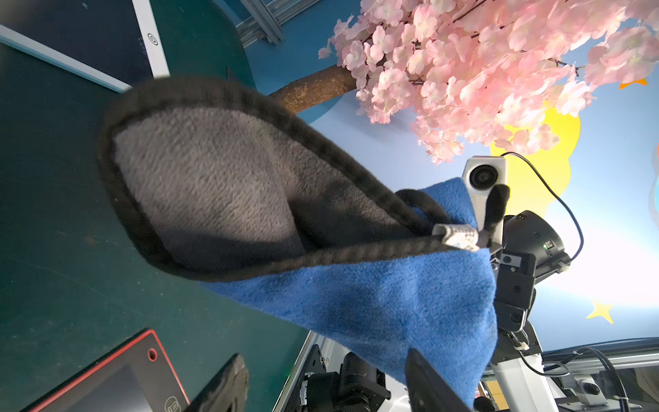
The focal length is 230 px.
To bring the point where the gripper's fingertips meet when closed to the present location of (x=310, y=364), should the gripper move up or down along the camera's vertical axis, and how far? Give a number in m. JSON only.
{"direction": "down", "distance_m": 0.210}

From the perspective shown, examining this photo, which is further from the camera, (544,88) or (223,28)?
(223,28)

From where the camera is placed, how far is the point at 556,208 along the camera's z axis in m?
0.53

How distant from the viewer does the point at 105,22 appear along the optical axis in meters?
0.25

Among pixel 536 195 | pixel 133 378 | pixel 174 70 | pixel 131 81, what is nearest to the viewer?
pixel 133 378

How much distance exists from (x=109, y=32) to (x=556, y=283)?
3.012ft

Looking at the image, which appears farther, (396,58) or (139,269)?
(396,58)

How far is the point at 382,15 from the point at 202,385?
20.25 inches

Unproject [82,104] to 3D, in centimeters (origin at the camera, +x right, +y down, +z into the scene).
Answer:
(-22.2, -10.2, 21.0)

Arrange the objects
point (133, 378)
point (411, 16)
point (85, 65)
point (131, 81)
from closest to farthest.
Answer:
point (133, 378) < point (85, 65) < point (131, 81) < point (411, 16)

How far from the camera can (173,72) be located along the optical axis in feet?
1.06

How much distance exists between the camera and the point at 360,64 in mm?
381

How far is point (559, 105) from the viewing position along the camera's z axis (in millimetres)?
326

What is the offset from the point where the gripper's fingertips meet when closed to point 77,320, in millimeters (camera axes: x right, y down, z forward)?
(-185, 16, 76)

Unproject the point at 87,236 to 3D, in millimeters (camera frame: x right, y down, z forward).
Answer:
(-196, 9, 189)

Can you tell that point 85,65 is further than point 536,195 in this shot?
No

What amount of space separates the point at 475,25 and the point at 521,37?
0.07 m

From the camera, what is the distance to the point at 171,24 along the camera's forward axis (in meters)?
0.35

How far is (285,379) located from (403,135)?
547mm

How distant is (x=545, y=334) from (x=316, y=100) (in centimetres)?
78.1

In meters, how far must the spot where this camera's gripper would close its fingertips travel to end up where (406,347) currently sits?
0.05

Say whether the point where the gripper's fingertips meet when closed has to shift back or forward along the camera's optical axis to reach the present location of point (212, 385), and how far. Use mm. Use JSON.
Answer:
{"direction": "back", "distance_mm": 23}

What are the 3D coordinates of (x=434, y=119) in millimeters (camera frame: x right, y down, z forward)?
(189, -169, 401)

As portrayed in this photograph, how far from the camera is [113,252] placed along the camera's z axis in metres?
0.20

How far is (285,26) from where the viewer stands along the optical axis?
567 millimetres

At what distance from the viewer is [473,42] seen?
13.51 inches

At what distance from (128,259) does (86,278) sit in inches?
1.33
